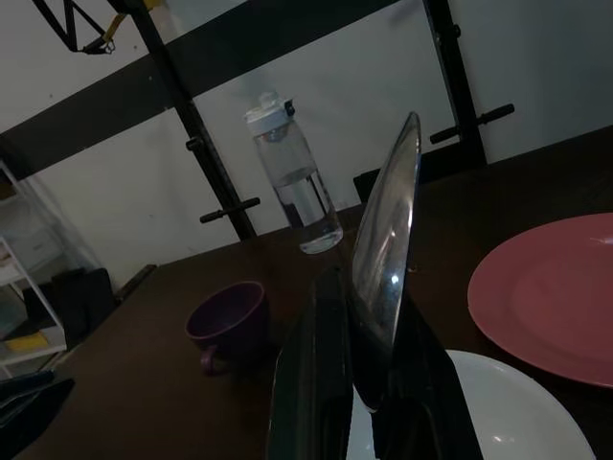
> What's the straight distance from pixel column 370, row 288 over to pixel column 251, row 370? (Unit: cm)
35.1 centimetres.
> Are the camera and pixel column 251, row 370 more than 80 centimetres apart?
Nope.
> Say the depth of pixel column 294, row 222. (Unit: cm)
55.7 centimetres.
> Estimate the distance from the camera to pixel column 390, row 286. (Unit: cm)
7.1 centimetres.
> Under 20 centimetres from the camera, pixel column 285, row 193?
Nope.
> What's the distance to pixel column 370, row 288 from the camera position? (Unit: cm)
7.5 centimetres.
> In terms of distance from the camera, does pixel column 361, row 285 exceed pixel column 598, row 390?
Nope.
